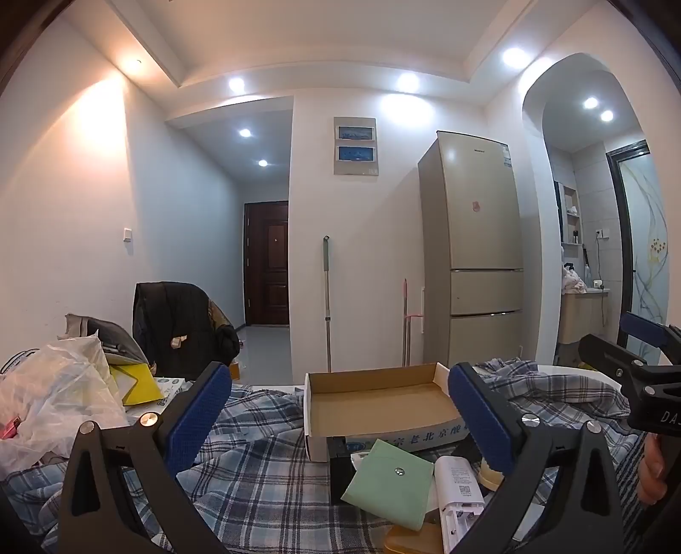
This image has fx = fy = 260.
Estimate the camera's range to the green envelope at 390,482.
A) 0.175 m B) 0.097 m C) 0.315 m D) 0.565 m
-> A)
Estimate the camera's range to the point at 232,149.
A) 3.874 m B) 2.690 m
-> B)
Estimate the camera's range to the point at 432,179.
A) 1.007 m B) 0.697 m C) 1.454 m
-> C)
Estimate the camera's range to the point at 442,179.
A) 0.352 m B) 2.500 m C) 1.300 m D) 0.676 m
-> C)
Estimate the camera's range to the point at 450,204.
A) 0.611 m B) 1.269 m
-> B)
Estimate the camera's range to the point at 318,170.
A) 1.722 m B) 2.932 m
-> A)
